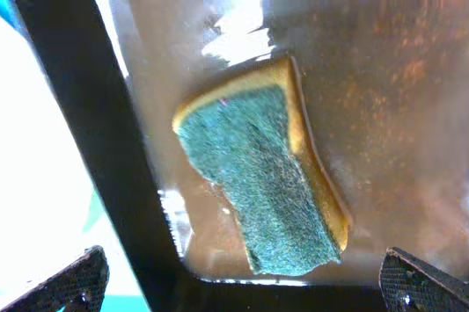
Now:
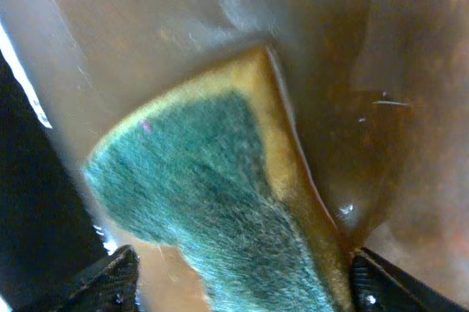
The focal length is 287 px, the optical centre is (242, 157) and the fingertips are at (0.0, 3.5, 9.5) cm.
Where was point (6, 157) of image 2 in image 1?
[104, 116]
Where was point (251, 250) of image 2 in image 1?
[275, 183]
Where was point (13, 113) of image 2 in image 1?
[115, 92]
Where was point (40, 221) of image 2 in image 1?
[122, 164]
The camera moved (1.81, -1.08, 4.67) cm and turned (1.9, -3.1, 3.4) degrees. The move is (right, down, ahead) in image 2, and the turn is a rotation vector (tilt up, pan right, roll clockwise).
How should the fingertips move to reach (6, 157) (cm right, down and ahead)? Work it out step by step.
In image 1: (104, 116)
Lens distortion: small
Without the rotation = (104, 116) rotated by (-1.9, 3.1, -3.4) degrees = (121, 134)
Parallax in x = 121 − 6 = 115 px
Pixels from centre = 121 − 242 = -121 px
Depth = (focal length × move right − pixels from centre × move ahead) ÷ parallax = (287 × 1.81 − (-121) × 4.67) ÷ 115 = (519.47 − (-565.07)) ÷ 115 = 1084.54 ÷ 115 = 9.4 cm
Right of the camera ≈ -7.9 cm
Down from the camera ≈ 0.0 cm
From the fingertips = (right, down, depth) − fingertips = (-7.9, 0.0, 9.4) − (0.0, 3.5, 9.5) = (-7.9, -3.5, -0.1) cm
Would the fingertips close on that exact spot? no
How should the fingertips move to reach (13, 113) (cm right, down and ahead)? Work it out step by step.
In image 1: (115, 92)
Lens distortion: small
Without the rotation = (115, 92) rotated by (-1.9, 3.1, -3.4) degrees = (131, 110)
Parallax in x = 131 − 13 = 118 px
Pixels from centre = 131 − 242 = -111 px
Depth = (focal length × move right − pixels from centre × move ahead) ÷ parallax = (287 × 1.81 − (-111) × 4.67) ÷ 118 = (519.47 − (-518.37)) ÷ 118 = 1037.84 ÷ 118 = 8.8 cm
Right of the camera = (x − centre x) × depth ÷ focal length = (13 − 242) × 8.8 ÷ 287 = -7.0 cm
Down from the camera = (y − centre y) × depth ÷ focal length = (113 − 157) × 8.8 ÷ 287 = -1.3 cm
From the fingertips = (right, down, depth) − fingertips = (-7.0, -1.3, 8.8) − (0.0, 3.5, 9.5) = (-7.0, -4.8, -0.7) cm
Would the fingertips close on that exact spot? no
